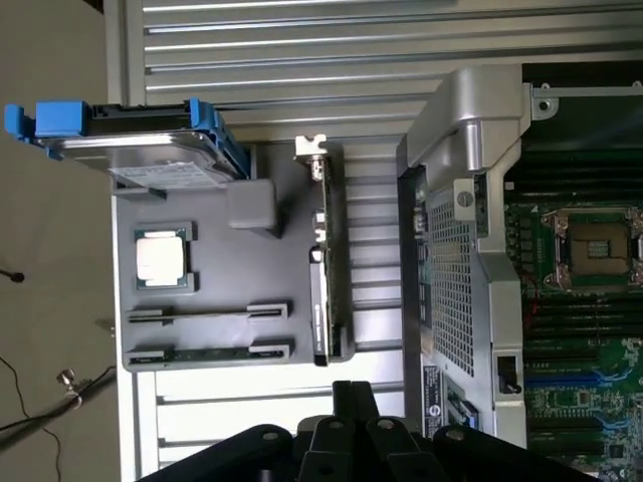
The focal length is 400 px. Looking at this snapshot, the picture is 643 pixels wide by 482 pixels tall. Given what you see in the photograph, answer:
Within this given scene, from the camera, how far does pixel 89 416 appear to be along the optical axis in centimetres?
122.0

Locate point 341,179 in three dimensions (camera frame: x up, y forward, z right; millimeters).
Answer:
(64, 382, 20)

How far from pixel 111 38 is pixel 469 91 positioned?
0.36 meters

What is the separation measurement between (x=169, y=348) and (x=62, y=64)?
1356 mm

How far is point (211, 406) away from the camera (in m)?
0.38

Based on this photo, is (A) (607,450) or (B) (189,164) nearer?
(B) (189,164)

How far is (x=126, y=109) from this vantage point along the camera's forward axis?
0.749ft

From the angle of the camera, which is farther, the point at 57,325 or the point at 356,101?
the point at 57,325

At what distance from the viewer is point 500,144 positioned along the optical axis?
0.703ft

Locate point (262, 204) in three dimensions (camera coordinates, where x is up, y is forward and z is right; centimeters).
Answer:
(2.5, 23.6, -3.4)

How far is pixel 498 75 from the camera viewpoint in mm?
213

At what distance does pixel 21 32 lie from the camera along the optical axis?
1.29 meters

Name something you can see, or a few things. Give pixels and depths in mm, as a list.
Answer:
- parts tray (202, 252): 371 mm
- loose CPU (162, 256): 358 mm
- large green expansion card (327, 261): 295 mm

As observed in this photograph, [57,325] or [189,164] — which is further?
[57,325]

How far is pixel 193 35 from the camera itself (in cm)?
39.1

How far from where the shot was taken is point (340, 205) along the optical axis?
38.1 cm

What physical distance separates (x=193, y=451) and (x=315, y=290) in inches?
8.45

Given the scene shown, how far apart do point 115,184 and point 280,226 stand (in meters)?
0.15
